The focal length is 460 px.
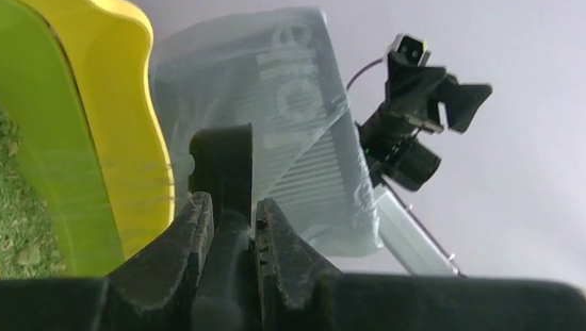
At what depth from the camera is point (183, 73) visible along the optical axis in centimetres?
42.9

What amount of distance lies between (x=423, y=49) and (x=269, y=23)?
308 mm

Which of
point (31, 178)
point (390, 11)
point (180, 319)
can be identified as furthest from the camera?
point (390, 11)

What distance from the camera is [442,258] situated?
714mm

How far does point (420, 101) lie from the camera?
2.026ft

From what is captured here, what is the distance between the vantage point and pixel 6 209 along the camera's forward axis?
1.073ft

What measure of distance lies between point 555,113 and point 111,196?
3.092 feet

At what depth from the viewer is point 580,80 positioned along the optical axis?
3.247 feet

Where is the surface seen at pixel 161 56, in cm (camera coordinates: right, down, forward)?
(-14.0, -11.5, 47.2)

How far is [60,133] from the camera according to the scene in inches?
13.92

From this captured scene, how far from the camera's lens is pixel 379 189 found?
693mm

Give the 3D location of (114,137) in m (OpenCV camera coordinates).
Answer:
(-0.142, -0.022, 0.350)

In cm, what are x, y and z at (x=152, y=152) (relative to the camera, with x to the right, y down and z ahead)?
(-10.8, -1.0, 34.4)

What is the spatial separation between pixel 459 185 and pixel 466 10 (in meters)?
0.36

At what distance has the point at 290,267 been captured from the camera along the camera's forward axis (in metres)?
0.08

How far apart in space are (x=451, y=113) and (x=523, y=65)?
0.46m

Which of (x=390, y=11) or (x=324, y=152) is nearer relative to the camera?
(x=324, y=152)

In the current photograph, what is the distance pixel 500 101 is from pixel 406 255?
1.506ft

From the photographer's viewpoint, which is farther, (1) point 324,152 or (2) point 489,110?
(2) point 489,110

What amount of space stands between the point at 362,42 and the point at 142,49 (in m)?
0.68

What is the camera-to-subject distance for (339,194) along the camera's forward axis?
0.42 m

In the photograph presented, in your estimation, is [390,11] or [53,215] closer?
[53,215]

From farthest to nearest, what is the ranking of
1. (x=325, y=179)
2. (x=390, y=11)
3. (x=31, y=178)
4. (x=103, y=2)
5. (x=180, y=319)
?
(x=390, y=11)
(x=325, y=179)
(x=31, y=178)
(x=103, y=2)
(x=180, y=319)
